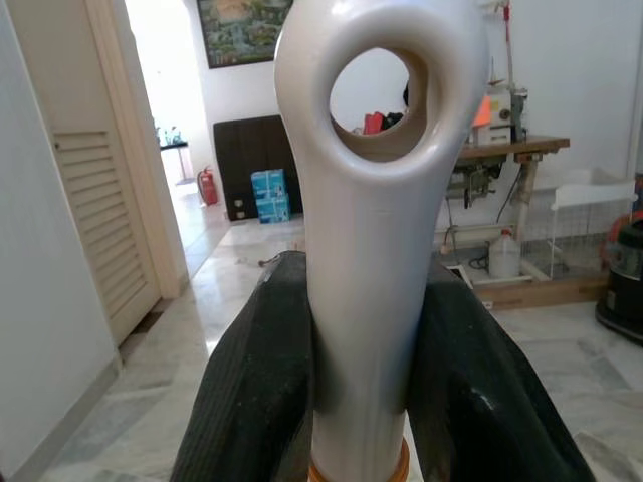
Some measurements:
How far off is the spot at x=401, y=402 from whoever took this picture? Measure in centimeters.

8.1 centimeters.

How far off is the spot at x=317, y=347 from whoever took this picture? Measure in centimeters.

7.2 centimeters.

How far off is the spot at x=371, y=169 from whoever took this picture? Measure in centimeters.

5.9 centimeters.

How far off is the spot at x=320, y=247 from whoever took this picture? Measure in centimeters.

6.5 centimeters.

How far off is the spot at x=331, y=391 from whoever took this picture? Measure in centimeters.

7.6 centimeters.

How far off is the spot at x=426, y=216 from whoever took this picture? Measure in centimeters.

6.3 centimeters.

